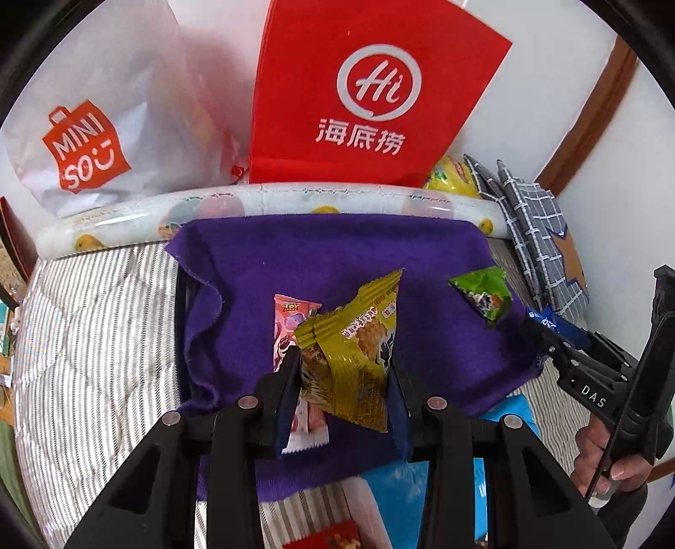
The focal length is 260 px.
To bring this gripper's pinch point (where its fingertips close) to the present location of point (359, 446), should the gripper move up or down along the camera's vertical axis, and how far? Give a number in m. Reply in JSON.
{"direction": "down", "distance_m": 0.074}

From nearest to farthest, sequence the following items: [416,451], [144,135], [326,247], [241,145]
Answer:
1. [416,451]
2. [144,135]
3. [326,247]
4. [241,145]

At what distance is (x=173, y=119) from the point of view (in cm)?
14.7

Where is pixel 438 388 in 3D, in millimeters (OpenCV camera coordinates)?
(85, 90, 207)

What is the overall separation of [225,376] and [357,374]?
0.377 feet

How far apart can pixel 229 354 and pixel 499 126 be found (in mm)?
570

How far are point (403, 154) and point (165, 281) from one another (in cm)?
28.1

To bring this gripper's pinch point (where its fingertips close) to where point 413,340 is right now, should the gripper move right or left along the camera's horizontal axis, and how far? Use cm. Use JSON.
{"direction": "right", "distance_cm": 6.4}

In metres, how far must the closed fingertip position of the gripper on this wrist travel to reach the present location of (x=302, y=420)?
0.05

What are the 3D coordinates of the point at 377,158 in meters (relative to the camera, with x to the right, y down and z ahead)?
(0.039, -0.145, 0.266)

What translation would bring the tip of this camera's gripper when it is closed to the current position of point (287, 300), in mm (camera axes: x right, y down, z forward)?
(-45, -24, 76)

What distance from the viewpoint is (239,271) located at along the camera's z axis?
213mm

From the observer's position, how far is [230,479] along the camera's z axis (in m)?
0.04

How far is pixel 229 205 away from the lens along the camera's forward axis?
202 millimetres

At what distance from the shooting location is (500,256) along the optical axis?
36.0 cm

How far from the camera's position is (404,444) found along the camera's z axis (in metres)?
0.07

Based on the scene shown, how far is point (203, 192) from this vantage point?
19.6cm

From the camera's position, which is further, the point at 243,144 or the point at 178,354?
the point at 243,144

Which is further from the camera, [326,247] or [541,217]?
[541,217]

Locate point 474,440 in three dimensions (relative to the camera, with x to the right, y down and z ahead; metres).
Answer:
(0.039, 0.046, 0.060)

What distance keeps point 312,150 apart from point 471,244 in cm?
22.3

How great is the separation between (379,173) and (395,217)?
0.211 feet

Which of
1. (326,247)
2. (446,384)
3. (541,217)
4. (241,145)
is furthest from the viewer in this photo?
(541,217)

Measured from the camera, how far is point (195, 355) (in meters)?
0.15

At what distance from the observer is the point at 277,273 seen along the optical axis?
22.3 cm

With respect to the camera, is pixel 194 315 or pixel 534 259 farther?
pixel 534 259

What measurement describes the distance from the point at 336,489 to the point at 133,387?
17.0cm
